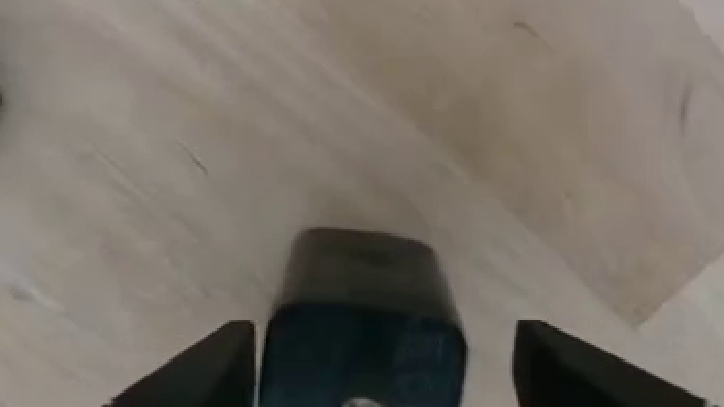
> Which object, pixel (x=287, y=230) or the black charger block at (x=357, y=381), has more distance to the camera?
pixel (x=287, y=230)
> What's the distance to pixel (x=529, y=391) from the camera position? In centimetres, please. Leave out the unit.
10.0
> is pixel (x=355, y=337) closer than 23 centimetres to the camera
yes
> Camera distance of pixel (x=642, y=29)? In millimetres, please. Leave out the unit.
129
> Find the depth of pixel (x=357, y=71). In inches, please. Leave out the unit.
5.1
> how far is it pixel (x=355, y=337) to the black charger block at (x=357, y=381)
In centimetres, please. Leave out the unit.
0.7
